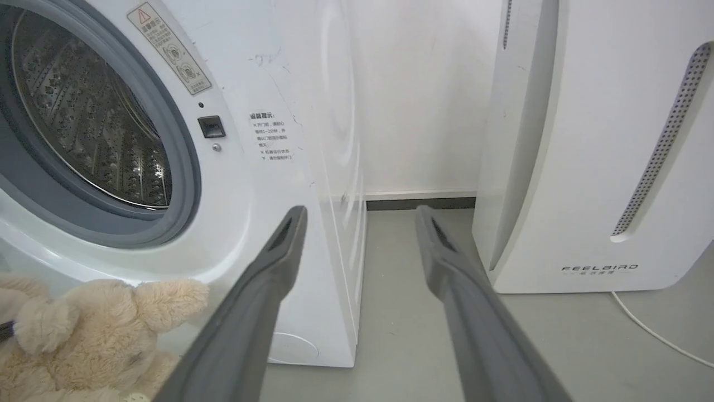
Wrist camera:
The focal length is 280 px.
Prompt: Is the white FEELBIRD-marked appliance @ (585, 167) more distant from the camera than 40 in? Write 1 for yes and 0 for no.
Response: 0

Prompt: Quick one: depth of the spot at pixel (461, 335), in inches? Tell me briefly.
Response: 2.7 in, roughly.

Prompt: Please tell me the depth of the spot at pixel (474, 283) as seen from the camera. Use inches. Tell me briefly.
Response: The camera is 3.0 in from the spot at pixel (474, 283).

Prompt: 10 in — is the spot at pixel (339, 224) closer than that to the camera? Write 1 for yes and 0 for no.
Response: 0

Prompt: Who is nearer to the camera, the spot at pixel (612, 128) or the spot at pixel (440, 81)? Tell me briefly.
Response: Going with the spot at pixel (612, 128).

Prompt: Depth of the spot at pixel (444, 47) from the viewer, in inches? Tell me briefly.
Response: Estimated at 25.3 in.

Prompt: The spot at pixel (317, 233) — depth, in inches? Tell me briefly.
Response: Somewhere near 12.5 in.

